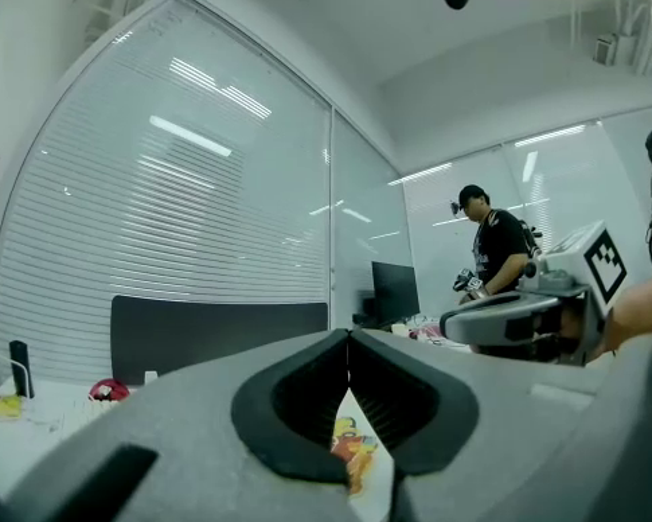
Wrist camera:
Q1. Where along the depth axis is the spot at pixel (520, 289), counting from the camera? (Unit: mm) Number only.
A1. 169

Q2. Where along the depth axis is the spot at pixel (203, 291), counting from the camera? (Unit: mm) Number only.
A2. 624

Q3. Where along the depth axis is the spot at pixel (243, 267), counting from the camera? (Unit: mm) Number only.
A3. 741

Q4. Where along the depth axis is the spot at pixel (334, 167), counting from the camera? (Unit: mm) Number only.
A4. 1211

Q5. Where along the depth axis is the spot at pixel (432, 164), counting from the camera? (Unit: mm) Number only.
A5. 1882

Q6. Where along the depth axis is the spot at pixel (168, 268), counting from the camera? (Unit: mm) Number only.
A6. 550

